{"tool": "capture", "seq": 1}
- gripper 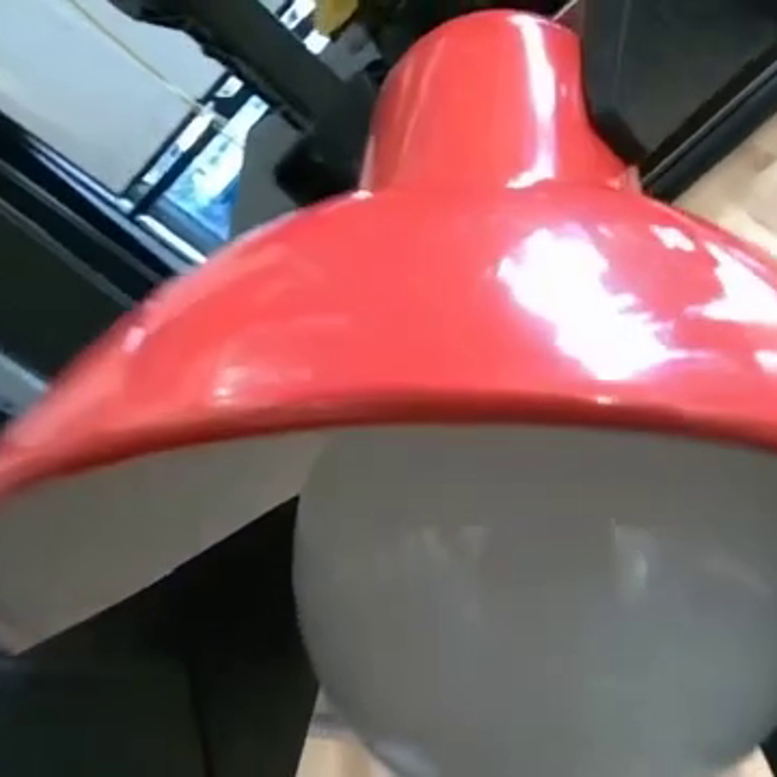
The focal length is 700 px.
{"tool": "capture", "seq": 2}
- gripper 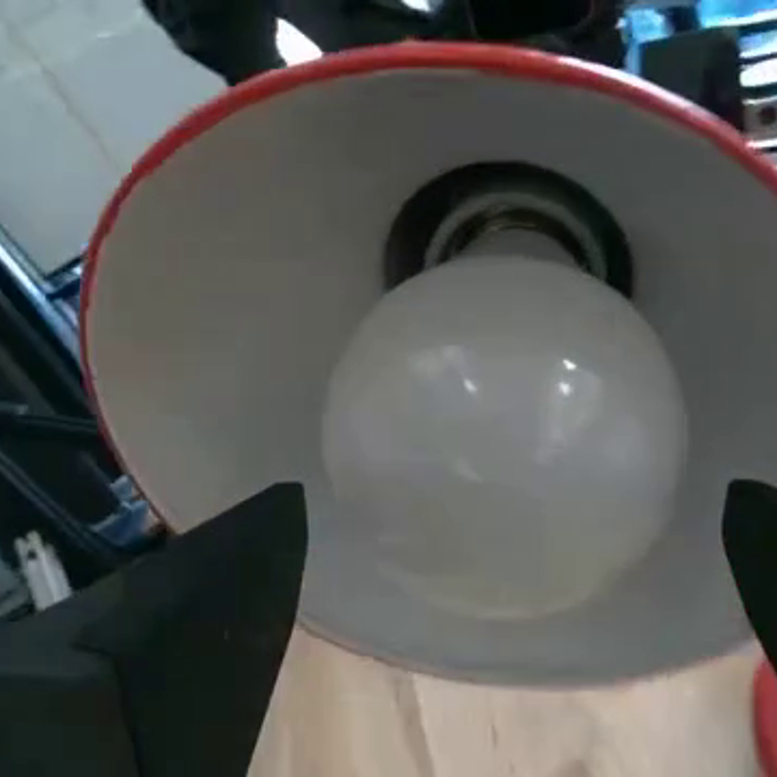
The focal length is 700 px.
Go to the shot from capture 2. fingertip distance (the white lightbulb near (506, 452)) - 14 mm
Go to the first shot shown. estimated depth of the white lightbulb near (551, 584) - 63 mm
